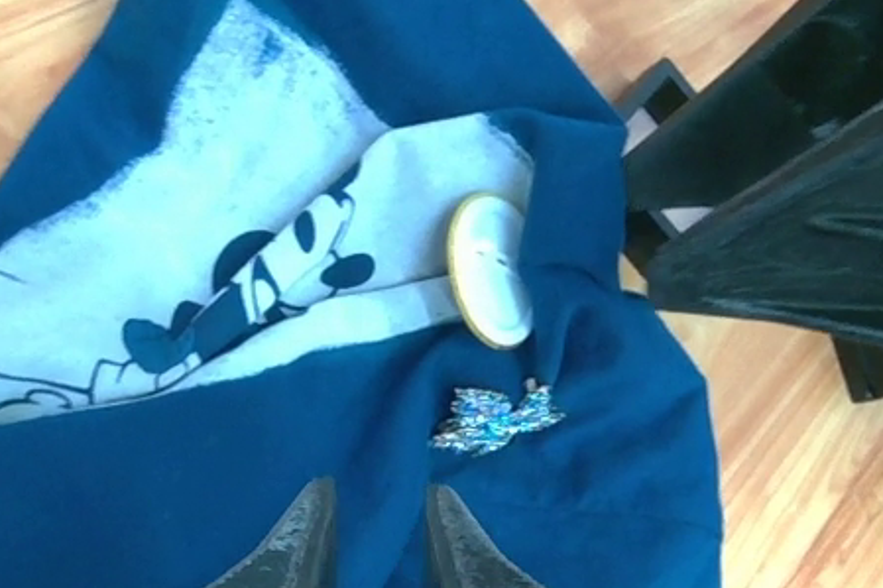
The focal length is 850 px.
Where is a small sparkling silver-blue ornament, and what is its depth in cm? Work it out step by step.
Location: (496, 419)
Endpoints: (439, 425), (560, 411)
Apparent span = sqrt((560 - 439)^2 + (425 - 411)^2) = 122 px
True span: about 3.7 cm
Depth = focal length * true span / apparent span = 850 * 3.7 / 122 = 25.8 cm
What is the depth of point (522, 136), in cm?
22.8
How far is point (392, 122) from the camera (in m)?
0.238
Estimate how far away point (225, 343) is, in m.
0.219
